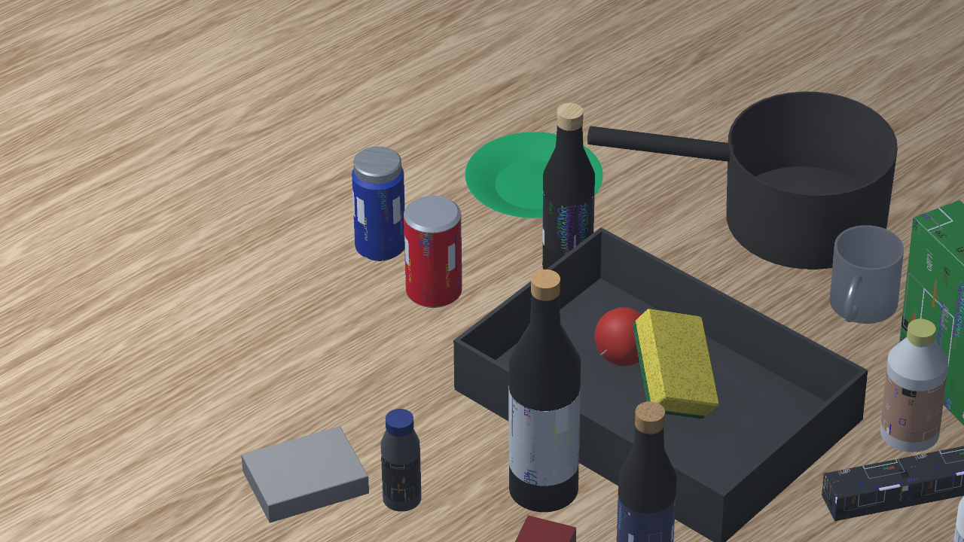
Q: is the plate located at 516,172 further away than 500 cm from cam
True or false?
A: False.
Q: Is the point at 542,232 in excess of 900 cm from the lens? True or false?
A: False.
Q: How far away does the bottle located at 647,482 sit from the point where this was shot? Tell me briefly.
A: Its depth is about 313 cm.
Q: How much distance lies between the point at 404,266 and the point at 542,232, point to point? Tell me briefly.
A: roughly 17 cm
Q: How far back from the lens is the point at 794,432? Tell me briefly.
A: It's about 330 cm away.
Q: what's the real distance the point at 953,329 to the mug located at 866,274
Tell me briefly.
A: 17 cm
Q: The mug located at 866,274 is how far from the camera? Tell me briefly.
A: Close to 350 cm.
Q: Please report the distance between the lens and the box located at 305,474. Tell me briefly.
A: About 332 cm.
